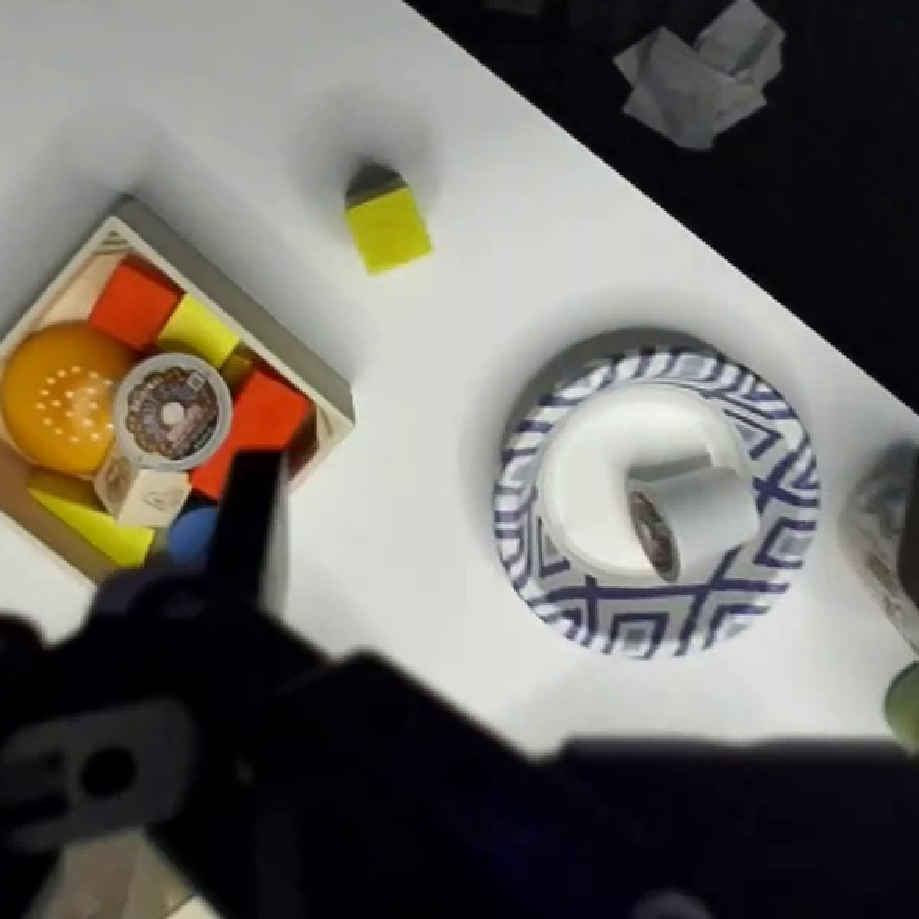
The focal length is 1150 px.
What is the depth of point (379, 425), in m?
0.55
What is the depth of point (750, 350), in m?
0.55
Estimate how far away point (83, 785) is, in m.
0.11
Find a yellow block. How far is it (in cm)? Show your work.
Position in the image: (64, 494)
Endpoints: (36, 474), (145, 555)
Apparent span = sqrt((145 - 36)**2 + (555 - 474)**2) = 136 px
Physical span ~ 6.2 cm
Distance = focal length * physical span / apparent span = 1150 * 6.2 / 136 = 52.4 cm
